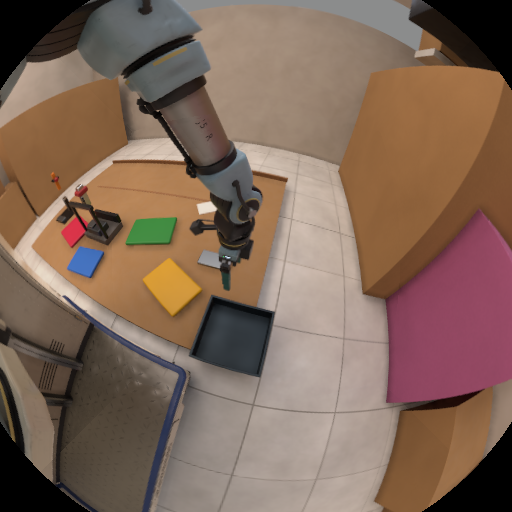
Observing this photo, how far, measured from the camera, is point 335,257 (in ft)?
2.85

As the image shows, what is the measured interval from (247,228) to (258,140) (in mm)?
1773

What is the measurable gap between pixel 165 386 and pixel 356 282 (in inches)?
34.09

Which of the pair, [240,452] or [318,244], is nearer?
[240,452]

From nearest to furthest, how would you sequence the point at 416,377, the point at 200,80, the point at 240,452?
1. the point at 200,80
2. the point at 240,452
3. the point at 416,377

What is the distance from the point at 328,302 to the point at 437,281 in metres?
0.47

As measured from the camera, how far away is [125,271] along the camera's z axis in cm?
63.8

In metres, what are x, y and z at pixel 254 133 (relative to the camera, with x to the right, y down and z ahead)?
(-0.015, -1.264, 1.608)

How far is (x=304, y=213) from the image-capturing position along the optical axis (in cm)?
104.9

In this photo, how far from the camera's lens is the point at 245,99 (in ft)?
4.35

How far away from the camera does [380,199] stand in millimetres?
736

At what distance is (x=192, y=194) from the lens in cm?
97.6

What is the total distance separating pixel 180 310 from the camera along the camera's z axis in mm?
573

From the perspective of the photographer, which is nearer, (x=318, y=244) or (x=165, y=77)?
(x=165, y=77)

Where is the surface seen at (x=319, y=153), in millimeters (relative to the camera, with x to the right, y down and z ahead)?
(654, -1056, 1615)

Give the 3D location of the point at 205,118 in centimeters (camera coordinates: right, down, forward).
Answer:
(-5.0, -13.6, 14.2)

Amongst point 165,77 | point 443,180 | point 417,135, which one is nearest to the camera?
point 165,77

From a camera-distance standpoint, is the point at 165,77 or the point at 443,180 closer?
the point at 165,77

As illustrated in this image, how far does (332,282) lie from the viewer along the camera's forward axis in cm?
77.8

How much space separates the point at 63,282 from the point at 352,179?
6.422 feet

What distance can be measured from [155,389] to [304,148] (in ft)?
6.80

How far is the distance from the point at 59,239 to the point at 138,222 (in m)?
0.66

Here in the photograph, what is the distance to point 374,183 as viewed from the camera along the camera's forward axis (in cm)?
81.0
